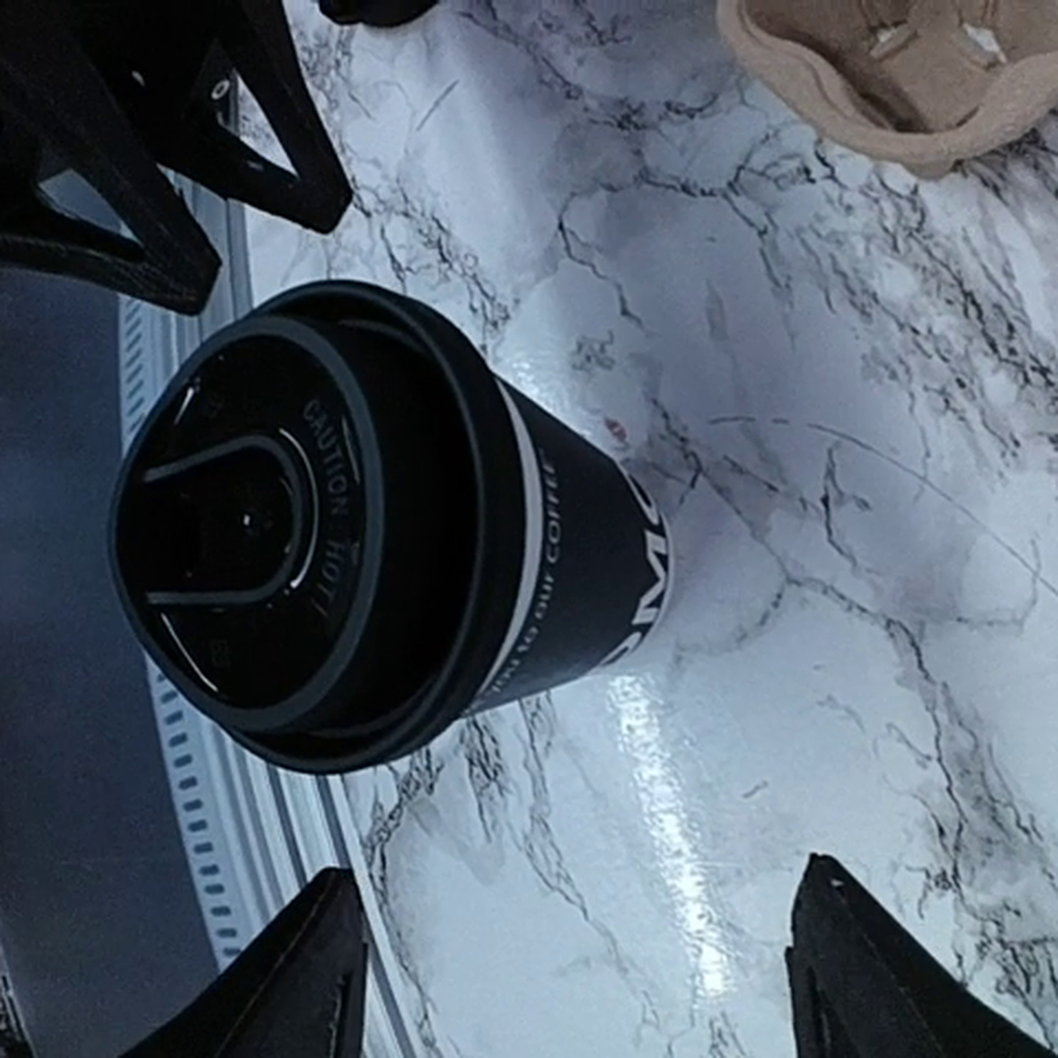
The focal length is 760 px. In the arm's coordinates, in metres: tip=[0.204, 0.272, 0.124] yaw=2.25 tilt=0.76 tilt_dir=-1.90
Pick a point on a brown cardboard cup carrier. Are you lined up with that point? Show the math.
Brown cardboard cup carrier: pixel (924, 87)
Going straight down, the gripper lands at: (768, 776)
Gap right in the image: about 0.070 m
Gap up in the image: about 0.201 m
Image right, in the arm's axes = (cos(yaw), sin(yaw)) = (cos(2.25), sin(2.25)) = (-0.628, 0.778)
Image up, in the arm's axes = (-sin(yaw), cos(yaw)) = (-0.778, -0.628)
Move = gap right * image right + gap up * image up = 0.070 * (-0.628, 0.778) + 0.201 * (-0.778, -0.628) = (-0.200, -0.072) m
Target = tip + move = (0.204, 0.272) + (-0.200, -0.072) = (0.004, 0.200) m
Distance to move = sqrt((-0.200)^2 + (-0.072)^2) = 0.213 m
Lined up (within 0.02 m)? 0.213 >= 0.02, so no
